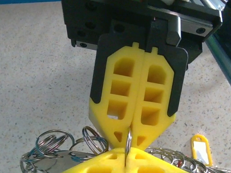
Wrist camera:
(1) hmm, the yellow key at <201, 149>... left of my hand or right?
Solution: right
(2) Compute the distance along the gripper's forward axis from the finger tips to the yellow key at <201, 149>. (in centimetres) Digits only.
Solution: 10.5
